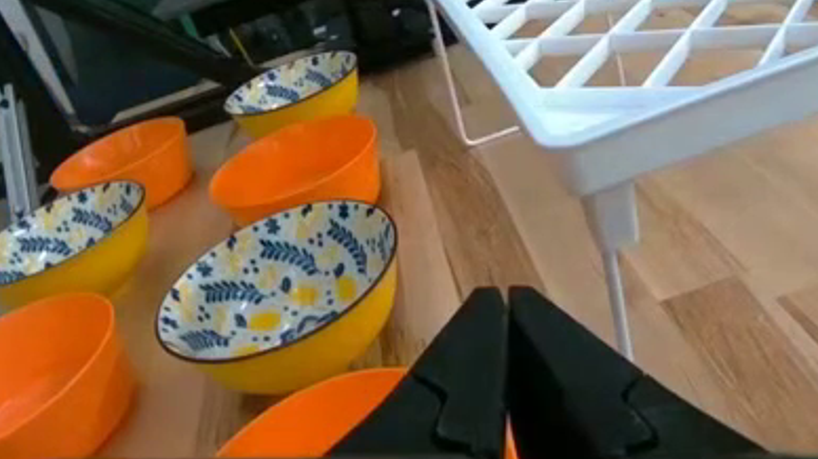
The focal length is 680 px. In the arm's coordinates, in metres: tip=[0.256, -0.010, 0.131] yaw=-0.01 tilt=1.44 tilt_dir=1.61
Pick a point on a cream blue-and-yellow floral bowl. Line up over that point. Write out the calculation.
Cream blue-and-yellow floral bowl: pixel (275, 308)
Spot straight below the gripper: below the image
Error right in the image ≈ -0.155 m
Error up in the image ≈ 0.219 m
Image right, in the arm's axes = (cos(yaw), sin(yaw)) = (cos(-0.01), sin(-0.01)) = (1.000, -0.010)
Image up, in the arm's axes = (-sin(yaw), cos(yaw)) = (0.010, 1.000)
Move = error right × image right + error up × image up = -0.155 × (1.000, -0.010) + 0.219 × (0.010, 1.000) = (-0.153, 0.221) m
Target = tip + move = (0.256, -0.010) + (-0.153, 0.221) = (0.103, 0.211) m
Length of the move = √((-0.153)² + 0.221²) = 0.269 m
Lined up already (within 0.02 m)? 0.269 ≥ 0.02, so no
